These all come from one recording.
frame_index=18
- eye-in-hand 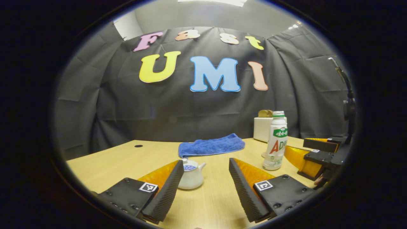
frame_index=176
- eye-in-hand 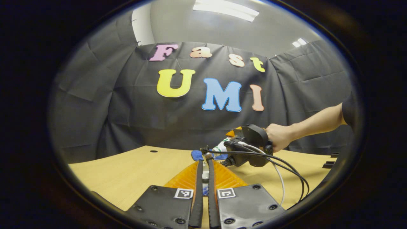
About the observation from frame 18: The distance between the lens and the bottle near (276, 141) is 221 millimetres.
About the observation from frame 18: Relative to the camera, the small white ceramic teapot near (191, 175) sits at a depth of 189 millimetres.
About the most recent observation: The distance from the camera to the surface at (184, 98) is 840 millimetres.
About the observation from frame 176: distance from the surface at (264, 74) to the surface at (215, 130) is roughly 1003 millimetres
